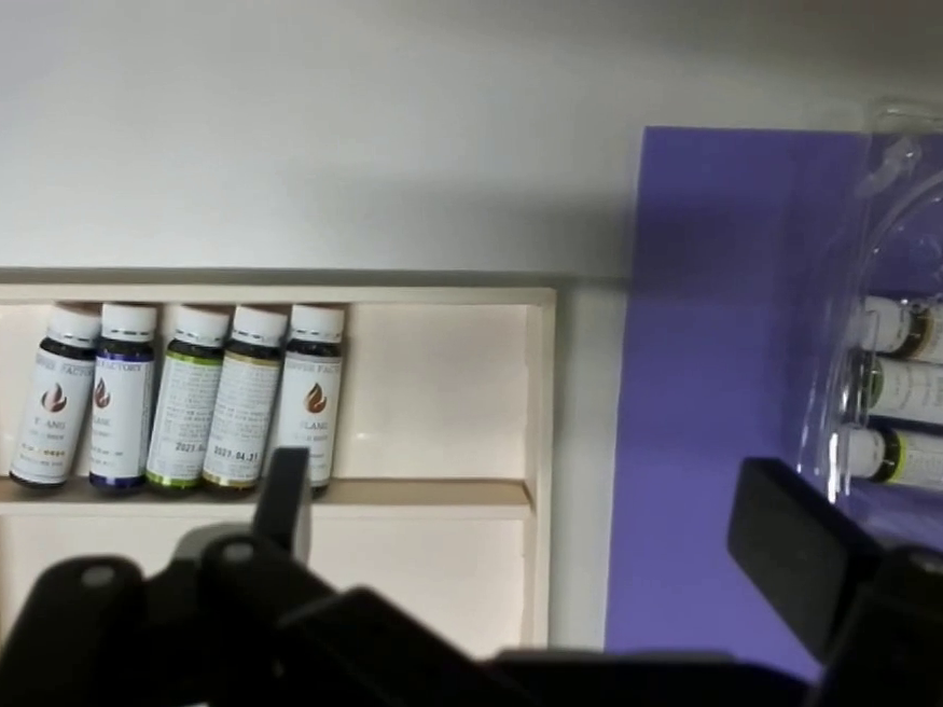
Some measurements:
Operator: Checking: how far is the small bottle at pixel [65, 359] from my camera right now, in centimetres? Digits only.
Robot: 33.0
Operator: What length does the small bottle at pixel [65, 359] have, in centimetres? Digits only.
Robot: 7.9
